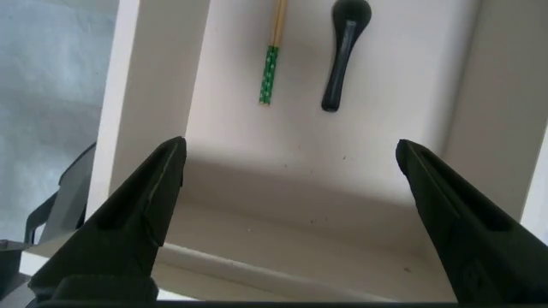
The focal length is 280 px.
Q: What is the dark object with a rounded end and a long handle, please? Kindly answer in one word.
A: Spoon
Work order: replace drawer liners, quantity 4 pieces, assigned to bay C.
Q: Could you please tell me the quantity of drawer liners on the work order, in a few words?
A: 4 pieces
Q: Estimate the camera's range to pixel 278,232.
A: Approximately 35.0 cm.
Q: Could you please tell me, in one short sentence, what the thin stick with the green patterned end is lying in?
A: It is lying in a pale, open box.
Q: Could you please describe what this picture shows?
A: Looking down between two black gripper fingers, the picture shows a pale, open box holding a thin wooden stick with a green patterned end and a dark utensil that looks like a spoon.
